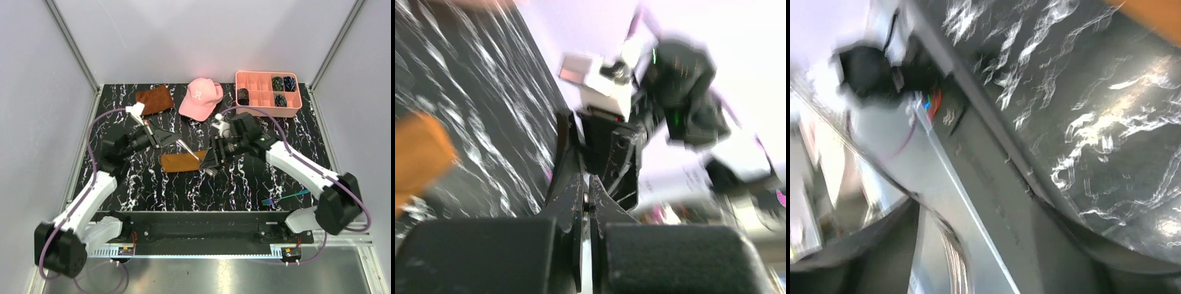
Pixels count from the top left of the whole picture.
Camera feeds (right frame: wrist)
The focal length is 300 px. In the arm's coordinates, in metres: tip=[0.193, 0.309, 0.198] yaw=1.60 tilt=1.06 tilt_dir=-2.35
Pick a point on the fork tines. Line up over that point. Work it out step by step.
Fork tines: at (960, 276)
Where the gripper would land: (1140, 156)
Gap right in the image: about -0.298 m
Gap up in the image: about -0.266 m
Image right, in the arm's axes = (cos(yaw), sin(yaw)) = (cos(1.60), sin(1.60)) = (-0.029, 1.000)
Image up, in the arm's axes = (-sin(yaw), cos(yaw)) = (-1.000, -0.029)
Move = gap right * image right + gap up * image up = -0.298 * (-0.029, 1.000) + (-0.266) * (-1.000, -0.029) = (0.275, -0.290) m
Goal = tip + move = (0.193, 0.309) + (0.275, -0.290) = (0.468, 0.019) m
Distance to move = sqrt(0.275^2 + (-0.290)^2) = 0.400 m
Lined up already (within 0.02 m)? 0.400 >= 0.02, so no
